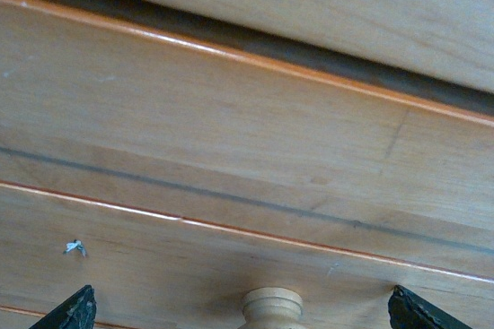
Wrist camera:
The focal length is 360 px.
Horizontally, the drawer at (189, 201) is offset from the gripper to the left.
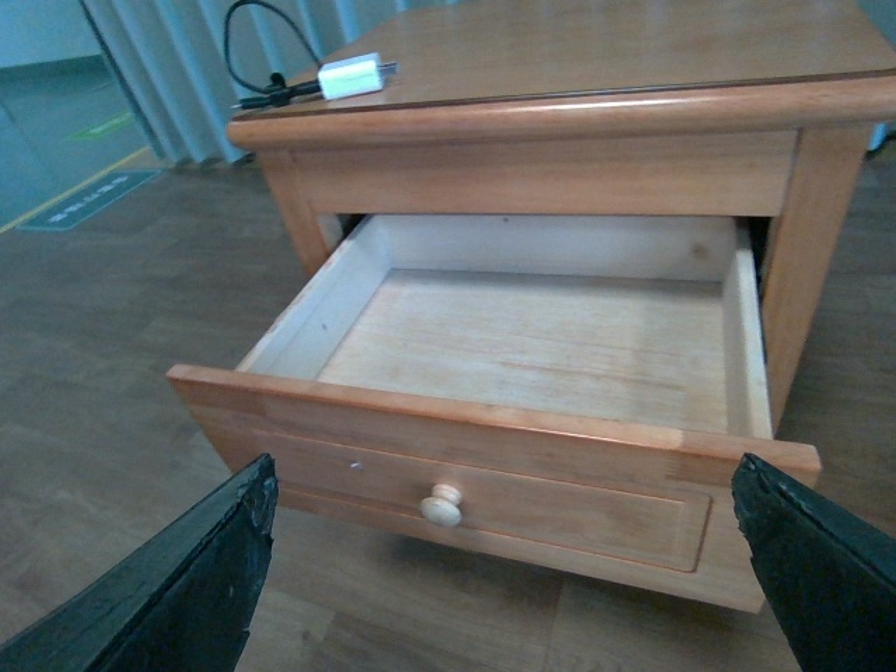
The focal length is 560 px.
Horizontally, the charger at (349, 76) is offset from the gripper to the left.
